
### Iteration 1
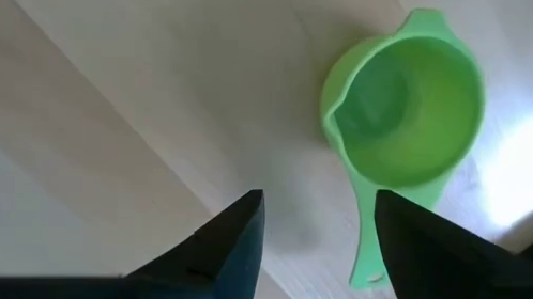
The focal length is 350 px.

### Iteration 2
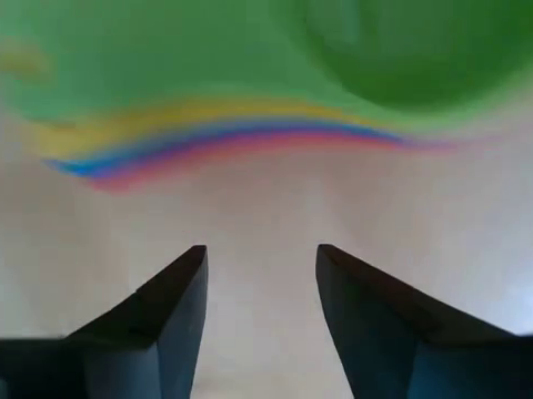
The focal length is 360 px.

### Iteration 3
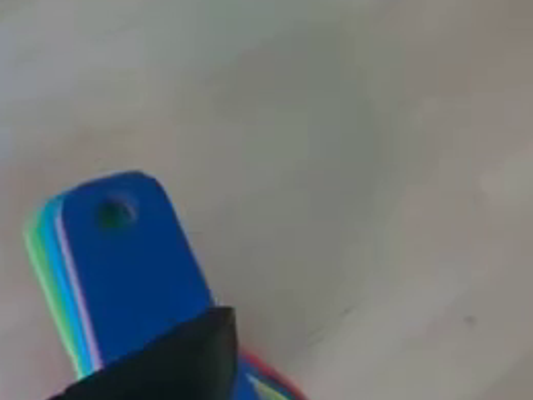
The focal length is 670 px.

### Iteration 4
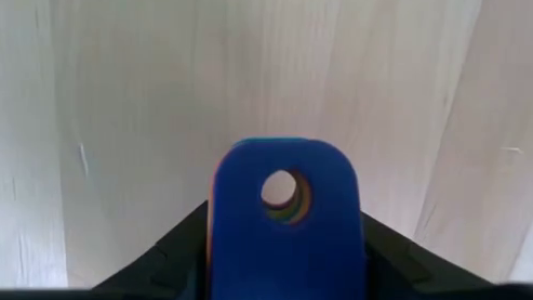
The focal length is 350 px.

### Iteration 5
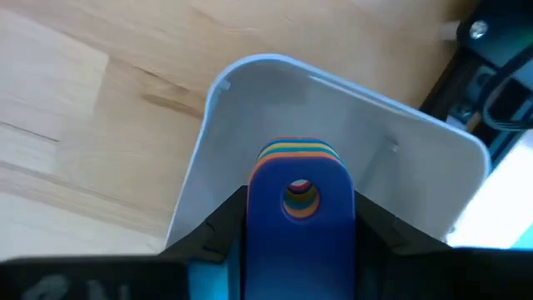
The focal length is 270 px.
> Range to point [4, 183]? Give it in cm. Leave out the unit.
16.6
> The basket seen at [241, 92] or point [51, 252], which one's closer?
basket seen at [241, 92]
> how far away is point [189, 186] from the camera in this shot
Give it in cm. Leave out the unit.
18.0
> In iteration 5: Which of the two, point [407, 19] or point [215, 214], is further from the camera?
point [407, 19]
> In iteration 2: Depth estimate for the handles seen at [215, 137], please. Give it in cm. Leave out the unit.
12.7
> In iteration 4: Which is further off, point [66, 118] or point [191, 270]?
point [66, 118]
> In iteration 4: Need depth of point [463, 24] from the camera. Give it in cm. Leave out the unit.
12.0
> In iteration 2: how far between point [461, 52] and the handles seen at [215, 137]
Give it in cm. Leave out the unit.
8.8
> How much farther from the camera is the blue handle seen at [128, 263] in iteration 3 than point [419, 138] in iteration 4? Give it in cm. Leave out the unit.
5.9
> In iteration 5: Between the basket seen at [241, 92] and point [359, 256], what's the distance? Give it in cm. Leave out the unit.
11.7
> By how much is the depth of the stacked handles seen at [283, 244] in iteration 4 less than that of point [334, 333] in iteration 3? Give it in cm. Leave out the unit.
21.0
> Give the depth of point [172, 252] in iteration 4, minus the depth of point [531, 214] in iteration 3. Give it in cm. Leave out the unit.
-25.0
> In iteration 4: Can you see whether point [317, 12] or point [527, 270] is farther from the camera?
point [527, 270]
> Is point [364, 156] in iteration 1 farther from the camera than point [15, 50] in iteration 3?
No
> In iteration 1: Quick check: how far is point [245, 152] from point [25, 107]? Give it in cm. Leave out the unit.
9.3
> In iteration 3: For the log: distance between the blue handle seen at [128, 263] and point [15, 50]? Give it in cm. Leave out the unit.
9.0
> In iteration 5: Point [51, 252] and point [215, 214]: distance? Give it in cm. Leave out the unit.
18.5
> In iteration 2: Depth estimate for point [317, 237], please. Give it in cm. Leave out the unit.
14.1
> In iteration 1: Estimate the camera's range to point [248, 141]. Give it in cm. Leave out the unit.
16.8
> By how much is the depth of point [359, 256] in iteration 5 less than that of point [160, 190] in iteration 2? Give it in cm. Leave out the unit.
5.5
